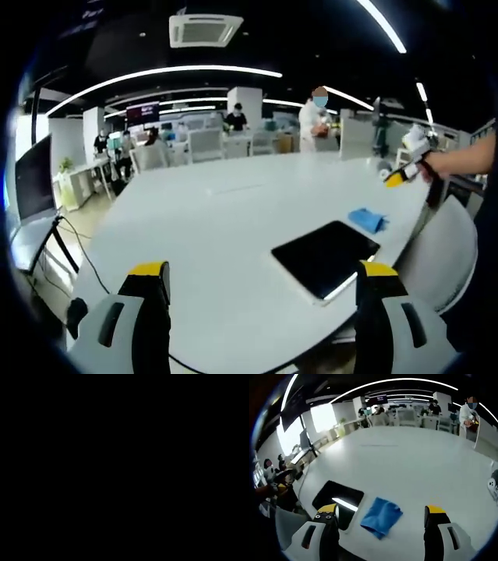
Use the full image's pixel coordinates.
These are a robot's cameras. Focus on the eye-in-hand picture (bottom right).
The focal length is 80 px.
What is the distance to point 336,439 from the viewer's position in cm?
388.3

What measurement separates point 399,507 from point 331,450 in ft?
2.55

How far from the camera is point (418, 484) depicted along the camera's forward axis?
270 mm

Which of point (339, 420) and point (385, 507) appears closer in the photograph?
point (385, 507)

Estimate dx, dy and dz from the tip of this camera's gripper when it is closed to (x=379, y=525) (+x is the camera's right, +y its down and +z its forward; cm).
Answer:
(-0.7, 8.2, 3.9)

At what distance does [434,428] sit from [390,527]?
10.055 ft

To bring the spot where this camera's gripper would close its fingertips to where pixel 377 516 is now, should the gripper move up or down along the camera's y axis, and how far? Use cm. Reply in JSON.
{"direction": "down", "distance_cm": 7.1}

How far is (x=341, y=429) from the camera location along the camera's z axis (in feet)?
11.49

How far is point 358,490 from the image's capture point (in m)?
0.29

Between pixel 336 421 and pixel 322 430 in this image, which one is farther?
pixel 336 421

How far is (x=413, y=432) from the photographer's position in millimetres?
720

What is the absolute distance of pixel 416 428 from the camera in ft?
2.76

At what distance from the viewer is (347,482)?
1.100 feet

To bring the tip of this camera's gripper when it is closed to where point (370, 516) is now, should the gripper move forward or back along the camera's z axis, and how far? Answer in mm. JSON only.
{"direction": "forward", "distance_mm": 73}

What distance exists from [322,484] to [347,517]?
0.811 ft

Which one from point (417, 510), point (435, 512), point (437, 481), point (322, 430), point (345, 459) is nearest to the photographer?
point (435, 512)

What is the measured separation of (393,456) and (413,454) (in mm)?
114

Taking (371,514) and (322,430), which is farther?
(322,430)

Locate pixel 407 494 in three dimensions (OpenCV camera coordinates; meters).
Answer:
(0.097, 0.084, 0.248)

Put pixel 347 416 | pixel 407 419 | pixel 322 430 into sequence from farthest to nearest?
pixel 347 416 → pixel 322 430 → pixel 407 419

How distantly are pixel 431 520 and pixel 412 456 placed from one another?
0.39 m

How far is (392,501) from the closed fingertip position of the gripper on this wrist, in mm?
128

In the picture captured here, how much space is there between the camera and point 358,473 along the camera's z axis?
372 millimetres

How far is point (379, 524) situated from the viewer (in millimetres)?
170

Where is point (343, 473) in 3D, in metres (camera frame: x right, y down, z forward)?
(-0.174, 0.023, 0.387)

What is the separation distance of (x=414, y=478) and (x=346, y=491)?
26.5 centimetres

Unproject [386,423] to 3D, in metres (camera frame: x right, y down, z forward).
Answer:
(0.226, -1.222, 1.924)
